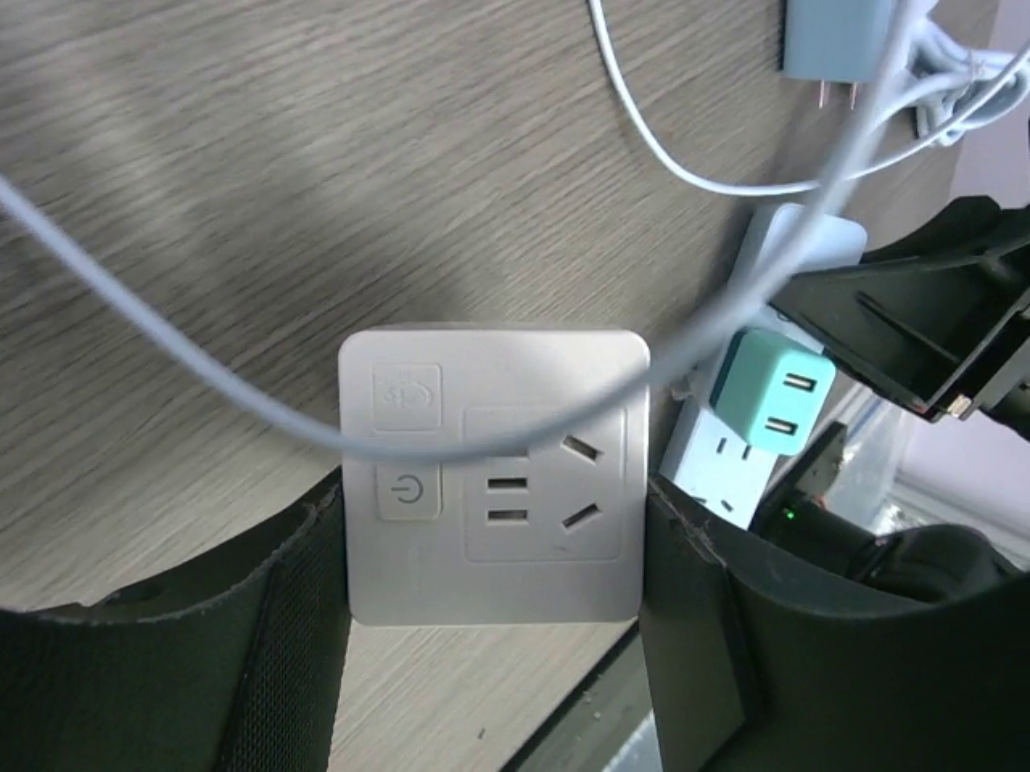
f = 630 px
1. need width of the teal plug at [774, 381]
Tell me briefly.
Roughly 4.1 cm.
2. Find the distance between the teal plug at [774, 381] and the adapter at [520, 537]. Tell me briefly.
Straight line: 14.9 cm.
